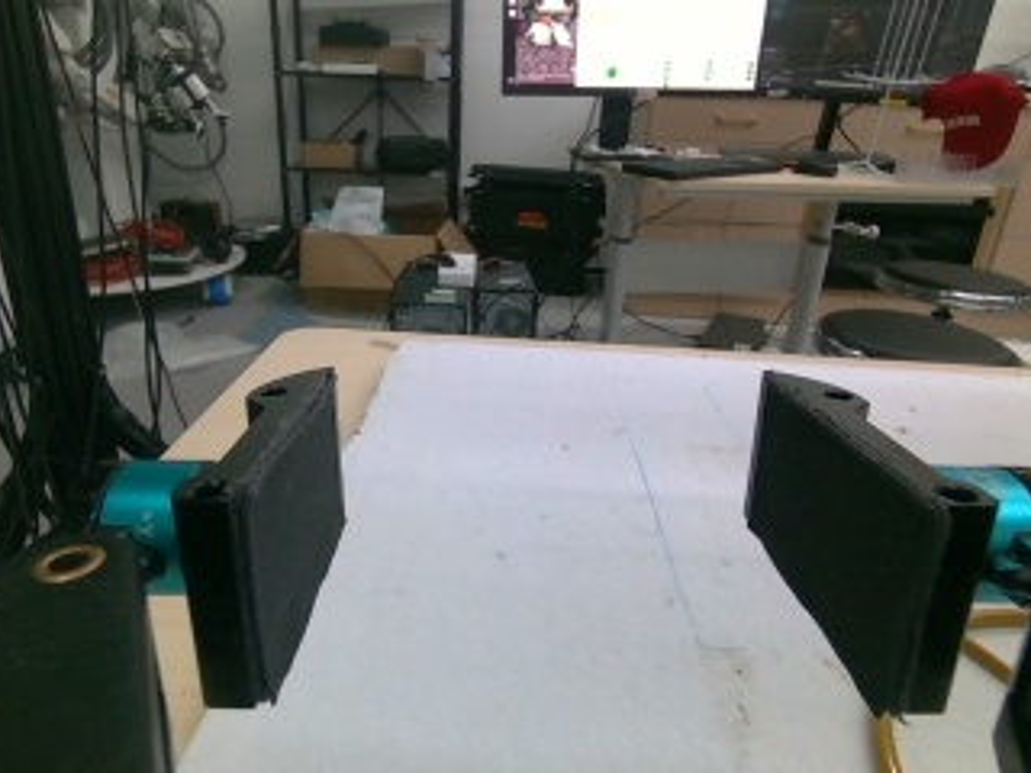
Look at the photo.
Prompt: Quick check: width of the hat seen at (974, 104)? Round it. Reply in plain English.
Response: For the hat seen at (974, 104), the width is 0.2 m.

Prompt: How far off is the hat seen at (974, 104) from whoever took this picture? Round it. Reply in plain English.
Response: The hat seen at (974, 104) is at a depth of 1.5 m.

